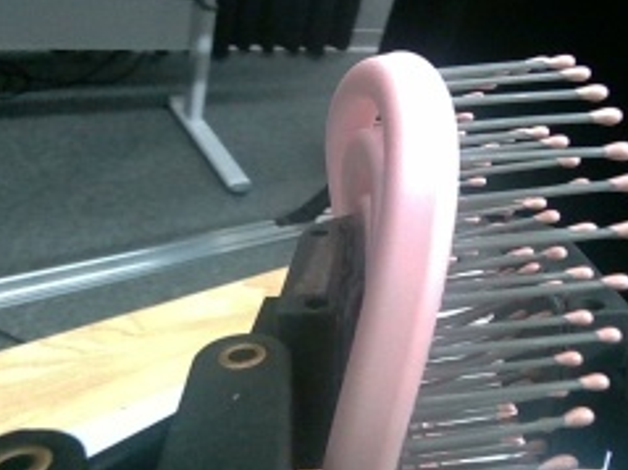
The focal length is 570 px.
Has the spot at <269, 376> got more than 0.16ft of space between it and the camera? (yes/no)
Yes

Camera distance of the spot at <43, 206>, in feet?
4.8

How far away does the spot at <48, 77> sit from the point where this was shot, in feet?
6.3

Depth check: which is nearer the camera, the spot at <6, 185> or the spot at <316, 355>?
spot at <316, 355>

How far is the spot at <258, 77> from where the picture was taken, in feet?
7.5

